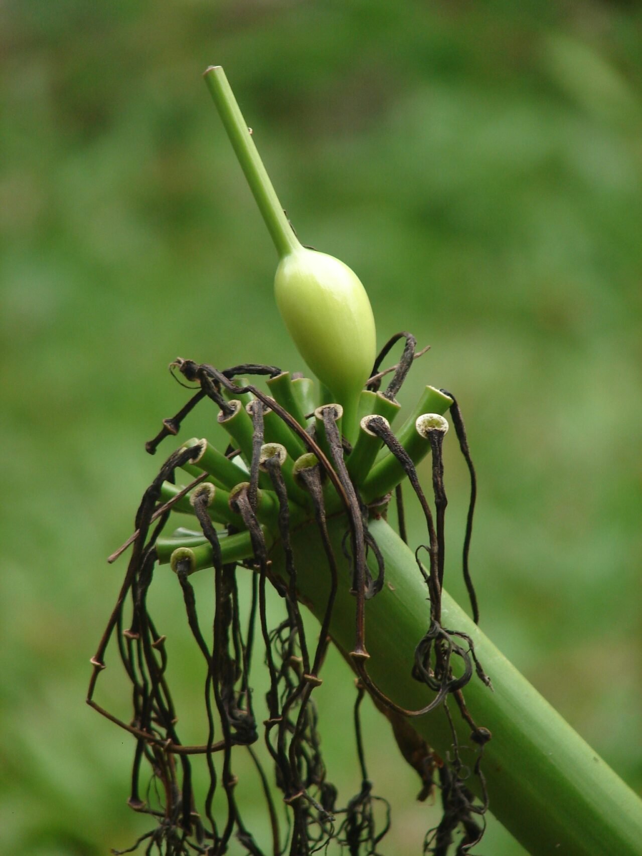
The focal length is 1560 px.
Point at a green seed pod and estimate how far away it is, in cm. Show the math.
Position in the image: (327, 320)
Edge pixels: (300, 248), (354, 417)
Apparent size = √((354 − 300)² + (417 − 248)²) = 177 px
Actual size ≈ 3.7 cm
Depth = focal length × actual size ÷ apparent size = 1560 × 3.7 ÷ 177 = 32.6 cm
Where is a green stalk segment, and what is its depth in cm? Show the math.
Position in the image: (250, 161)
Edge pixels: (210, 66), (289, 251)
Apparent size = √((289 − 210)² + (251 − 66)²) = 201 px
Actual size ≈ 4.2 cm
Depth = focal length × actual size ÷ apparent size = 1560 × 4.2 ÷ 201 = 32.6 cm
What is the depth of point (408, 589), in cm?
32.9
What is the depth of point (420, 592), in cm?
33.0
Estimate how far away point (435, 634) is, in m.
0.321
